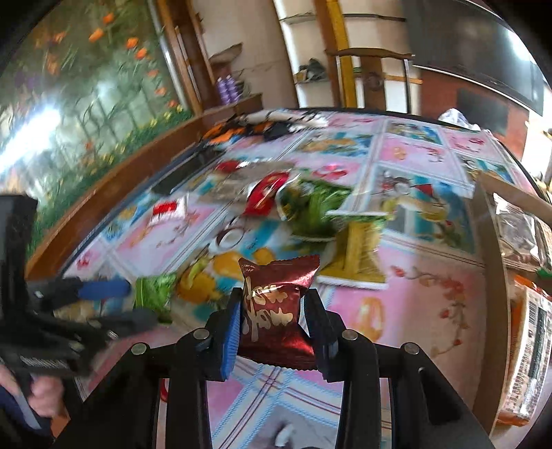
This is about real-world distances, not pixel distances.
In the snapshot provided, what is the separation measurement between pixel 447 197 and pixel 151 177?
544 millimetres

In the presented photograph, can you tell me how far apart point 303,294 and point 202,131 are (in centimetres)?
147.3

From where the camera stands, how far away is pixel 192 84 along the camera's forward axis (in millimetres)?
1083

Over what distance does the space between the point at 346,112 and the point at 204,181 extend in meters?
0.45

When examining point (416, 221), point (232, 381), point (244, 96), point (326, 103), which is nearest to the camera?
point (232, 381)

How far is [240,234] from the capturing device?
0.719 feet

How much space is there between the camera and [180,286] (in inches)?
7.27

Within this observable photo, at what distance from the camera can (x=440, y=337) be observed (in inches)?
3.97

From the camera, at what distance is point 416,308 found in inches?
4.81

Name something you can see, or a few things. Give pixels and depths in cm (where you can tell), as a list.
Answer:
- dark red snack packet (276,311): 9.7 cm
- green packet (314,207): 17.7 cm
- wooden tray (490,276)
- yellow-green packet (355,256): 14.1 cm

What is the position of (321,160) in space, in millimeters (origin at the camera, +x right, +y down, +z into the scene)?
(74, -117, 299)

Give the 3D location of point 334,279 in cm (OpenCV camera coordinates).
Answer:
(4.5, 3.0, 14.7)

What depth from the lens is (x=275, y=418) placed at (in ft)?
0.31

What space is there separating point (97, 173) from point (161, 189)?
32.00 inches

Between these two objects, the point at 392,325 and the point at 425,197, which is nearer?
the point at 392,325

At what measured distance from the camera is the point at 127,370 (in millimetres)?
49

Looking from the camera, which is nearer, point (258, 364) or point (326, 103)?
point (258, 364)

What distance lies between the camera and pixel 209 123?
4.145ft
